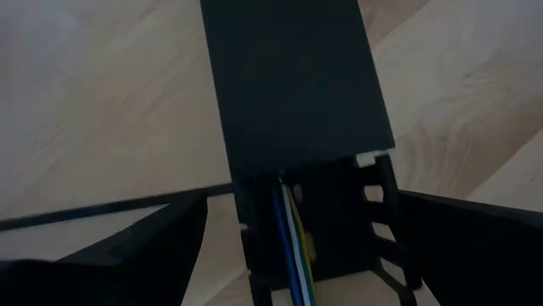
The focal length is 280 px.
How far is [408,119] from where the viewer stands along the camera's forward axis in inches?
5.42

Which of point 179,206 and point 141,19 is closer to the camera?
point 179,206

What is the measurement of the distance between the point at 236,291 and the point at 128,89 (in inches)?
4.28

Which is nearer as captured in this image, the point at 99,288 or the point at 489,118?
the point at 99,288

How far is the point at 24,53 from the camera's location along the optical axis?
0.440ft

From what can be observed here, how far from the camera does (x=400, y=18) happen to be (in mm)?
145

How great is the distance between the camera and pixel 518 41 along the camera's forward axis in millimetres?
146

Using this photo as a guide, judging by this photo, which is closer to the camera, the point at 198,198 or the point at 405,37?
the point at 198,198

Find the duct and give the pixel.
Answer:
[288,85]

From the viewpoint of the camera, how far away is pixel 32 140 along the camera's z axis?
0.129 meters

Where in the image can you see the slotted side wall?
[386, 212]

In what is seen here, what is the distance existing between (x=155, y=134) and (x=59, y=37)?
7.0cm

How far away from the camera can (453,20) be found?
14.6 cm

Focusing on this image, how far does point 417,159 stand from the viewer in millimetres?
135

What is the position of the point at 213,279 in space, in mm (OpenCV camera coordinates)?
(-27, 56, 124)

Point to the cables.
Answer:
(292, 246)

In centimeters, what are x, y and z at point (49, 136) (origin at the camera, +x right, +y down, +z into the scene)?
(-10.7, -0.9, 13.0)

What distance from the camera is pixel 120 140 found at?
13.1cm

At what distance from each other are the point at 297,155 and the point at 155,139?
7.3cm
